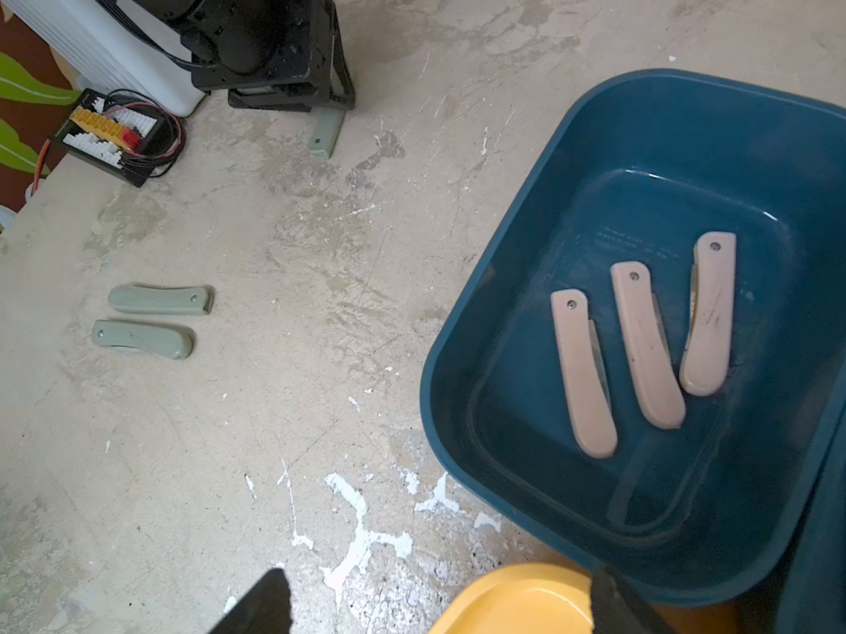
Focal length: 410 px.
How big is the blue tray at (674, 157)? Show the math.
True span ~ 24.2 cm
Edge pixels: (562, 551), (769, 90)
Span in the image = sqrt((769 - 562)**2 + (551 - 90)**2) = 505 px
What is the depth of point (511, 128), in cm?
32.5
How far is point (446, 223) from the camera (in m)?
0.31
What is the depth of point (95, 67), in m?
0.39
